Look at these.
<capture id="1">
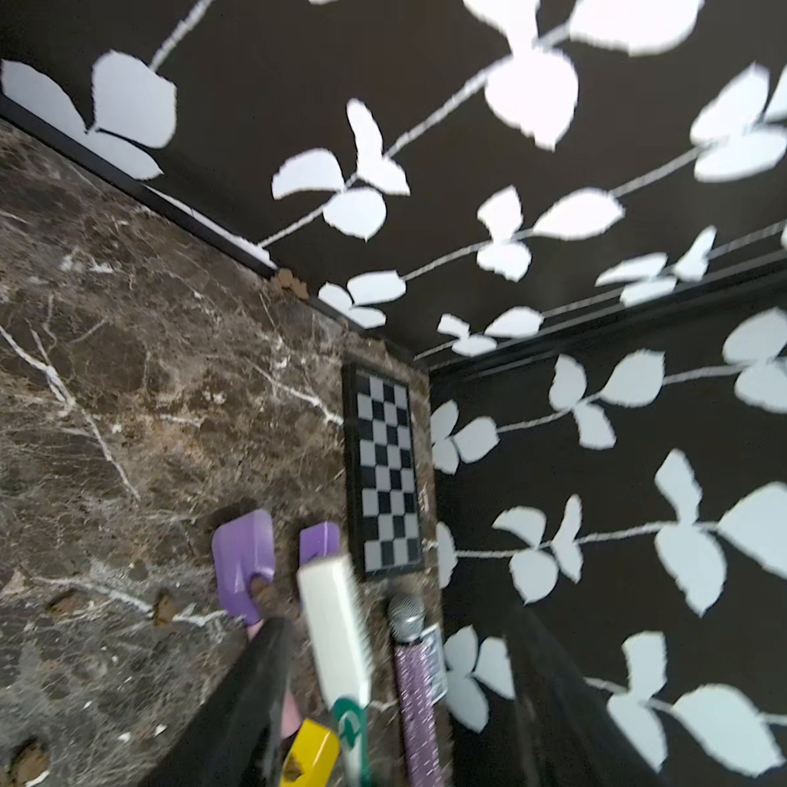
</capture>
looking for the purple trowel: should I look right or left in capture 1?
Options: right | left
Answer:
left
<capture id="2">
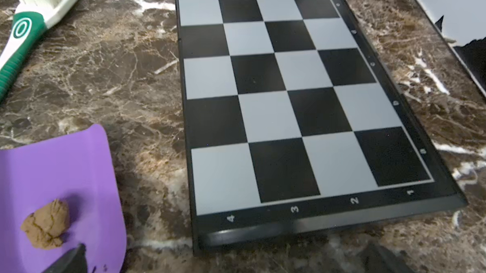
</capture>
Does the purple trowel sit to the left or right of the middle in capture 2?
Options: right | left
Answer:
left
